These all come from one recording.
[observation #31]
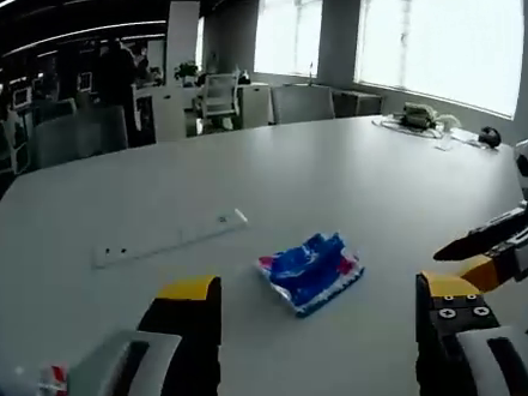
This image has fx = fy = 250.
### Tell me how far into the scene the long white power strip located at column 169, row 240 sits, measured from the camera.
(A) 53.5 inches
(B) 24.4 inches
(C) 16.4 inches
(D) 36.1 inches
C

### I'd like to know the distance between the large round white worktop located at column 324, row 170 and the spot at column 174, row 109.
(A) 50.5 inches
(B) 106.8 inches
B

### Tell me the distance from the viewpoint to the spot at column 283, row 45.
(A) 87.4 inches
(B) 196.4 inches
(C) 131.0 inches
C

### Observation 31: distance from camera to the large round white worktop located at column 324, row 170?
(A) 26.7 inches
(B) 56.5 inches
A

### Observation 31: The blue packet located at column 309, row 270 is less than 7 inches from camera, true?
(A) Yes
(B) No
B

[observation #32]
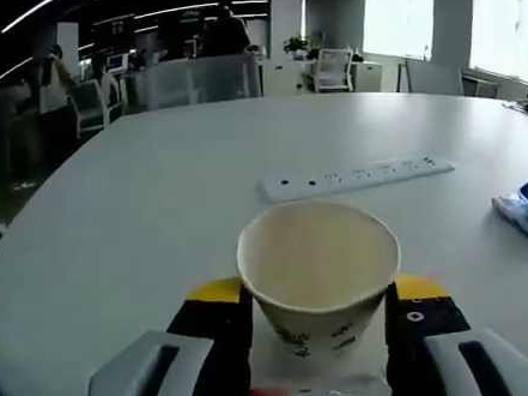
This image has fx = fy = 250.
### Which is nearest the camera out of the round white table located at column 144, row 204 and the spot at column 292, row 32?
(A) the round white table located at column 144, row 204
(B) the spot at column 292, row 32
A

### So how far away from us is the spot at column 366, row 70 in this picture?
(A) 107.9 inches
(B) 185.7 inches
A

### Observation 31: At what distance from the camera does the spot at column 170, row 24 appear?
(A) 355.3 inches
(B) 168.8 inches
B

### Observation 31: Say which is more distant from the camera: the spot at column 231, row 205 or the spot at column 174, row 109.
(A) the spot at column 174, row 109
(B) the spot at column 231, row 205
A

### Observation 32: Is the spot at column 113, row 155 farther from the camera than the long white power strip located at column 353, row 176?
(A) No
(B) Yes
B

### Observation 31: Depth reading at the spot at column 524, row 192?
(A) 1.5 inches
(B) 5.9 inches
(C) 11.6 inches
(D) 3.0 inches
B

